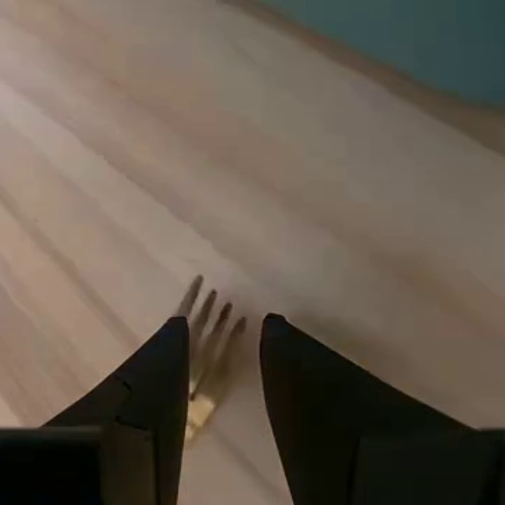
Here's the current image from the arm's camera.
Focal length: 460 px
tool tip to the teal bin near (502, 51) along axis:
1.0 centimeters.
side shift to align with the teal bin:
Right by 5.7 centimeters.
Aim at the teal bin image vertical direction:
Up.
